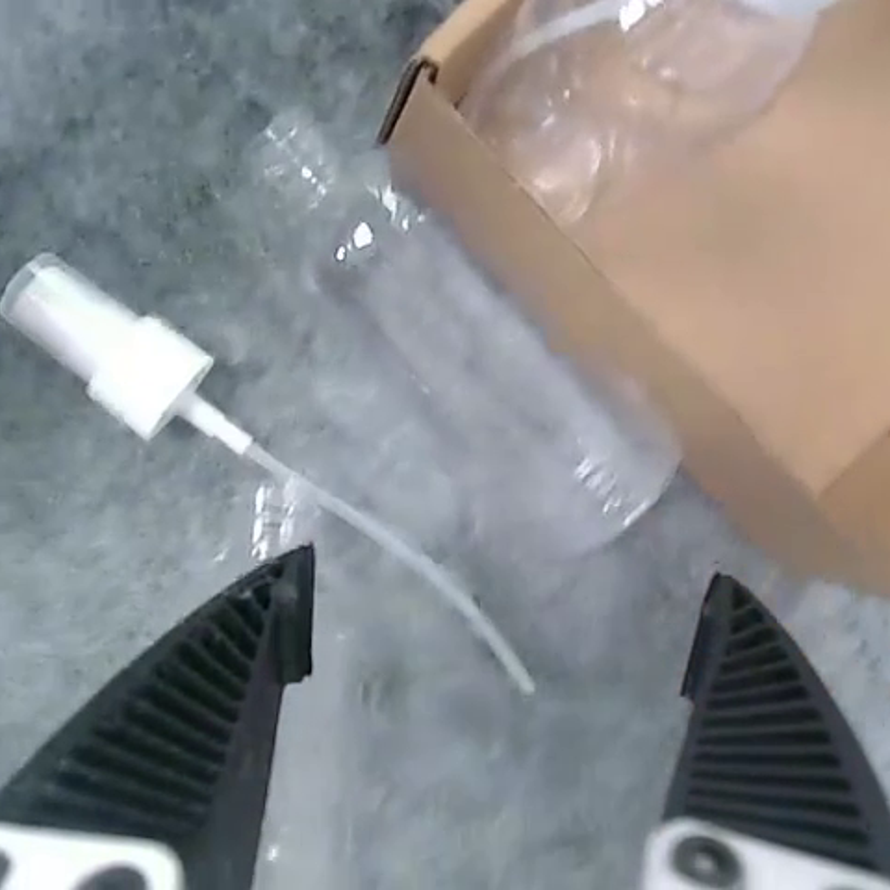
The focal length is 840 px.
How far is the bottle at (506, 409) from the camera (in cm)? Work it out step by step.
Physical span ≈ 12.3 cm
Opposite edges: (276, 200), (631, 523)
Span in the image = √((631 − 276)² + (523 − 200)²) = 480 px
Distance = focal length × physical span / span in the image = 840 × 12.3 / 480 = 21.5 cm
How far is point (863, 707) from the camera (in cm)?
23.4
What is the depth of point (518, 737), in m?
0.219
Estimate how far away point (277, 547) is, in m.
0.208
